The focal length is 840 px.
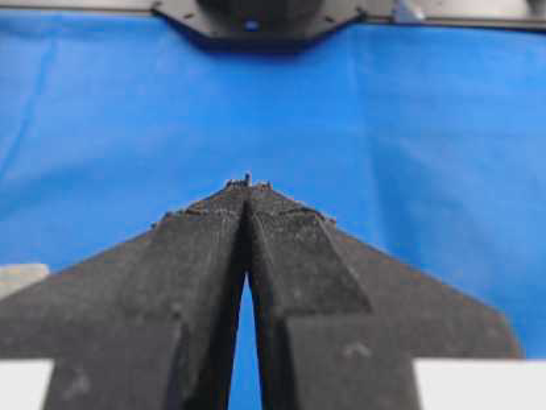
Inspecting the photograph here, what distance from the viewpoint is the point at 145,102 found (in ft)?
2.160

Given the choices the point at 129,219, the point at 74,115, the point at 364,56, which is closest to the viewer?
the point at 129,219

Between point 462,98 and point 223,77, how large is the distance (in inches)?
7.67

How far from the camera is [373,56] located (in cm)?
73.1

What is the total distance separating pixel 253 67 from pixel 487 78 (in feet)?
0.641

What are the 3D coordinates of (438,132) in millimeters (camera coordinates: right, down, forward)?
(125, -55, 638)

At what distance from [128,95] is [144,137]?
0.064 m

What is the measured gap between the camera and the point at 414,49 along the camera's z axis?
74.2 cm

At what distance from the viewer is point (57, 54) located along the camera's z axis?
712 mm

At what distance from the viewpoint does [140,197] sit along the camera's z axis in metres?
0.569

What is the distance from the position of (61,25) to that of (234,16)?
0.157 metres

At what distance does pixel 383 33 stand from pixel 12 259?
67.0 cm

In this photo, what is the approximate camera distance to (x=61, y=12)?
2.492 feet

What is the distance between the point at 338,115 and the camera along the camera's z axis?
65.3 centimetres

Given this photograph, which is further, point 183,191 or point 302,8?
point 302,8

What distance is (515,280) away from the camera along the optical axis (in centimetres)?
11.8

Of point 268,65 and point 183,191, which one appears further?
point 268,65

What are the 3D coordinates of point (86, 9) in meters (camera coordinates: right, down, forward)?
(-0.174, -0.182, 0.772)

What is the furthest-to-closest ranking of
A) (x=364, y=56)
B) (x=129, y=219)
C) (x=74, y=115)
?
(x=364, y=56) > (x=74, y=115) > (x=129, y=219)

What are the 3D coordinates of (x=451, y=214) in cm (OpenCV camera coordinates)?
(3.0, 0.2, 14.3)

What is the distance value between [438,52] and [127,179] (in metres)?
0.315

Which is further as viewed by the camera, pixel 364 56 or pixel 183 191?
pixel 364 56

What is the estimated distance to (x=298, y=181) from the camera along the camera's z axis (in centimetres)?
58.7
